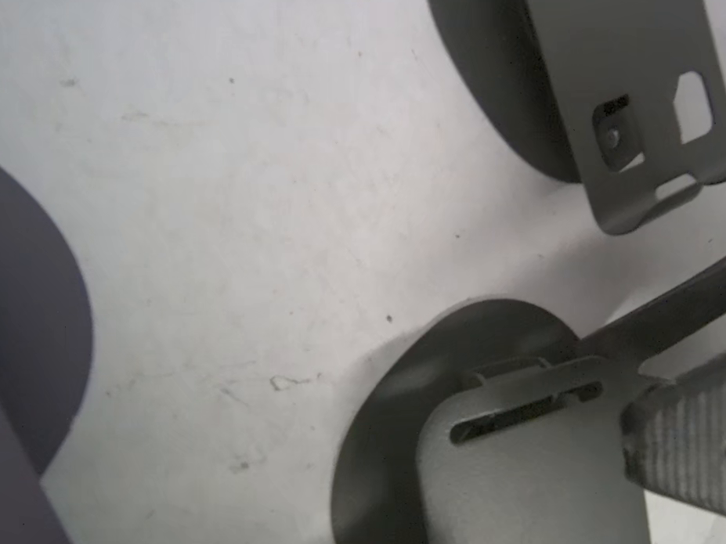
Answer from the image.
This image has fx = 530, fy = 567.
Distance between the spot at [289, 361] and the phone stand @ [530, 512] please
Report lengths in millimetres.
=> 59 mm.
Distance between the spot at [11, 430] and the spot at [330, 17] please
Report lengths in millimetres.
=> 94 mm.
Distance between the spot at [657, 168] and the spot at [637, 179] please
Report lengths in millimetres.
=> 8 mm.
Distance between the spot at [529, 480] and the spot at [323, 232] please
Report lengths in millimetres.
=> 66 mm.
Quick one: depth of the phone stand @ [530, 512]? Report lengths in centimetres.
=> 10 cm.
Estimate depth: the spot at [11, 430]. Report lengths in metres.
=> 0.08 m.
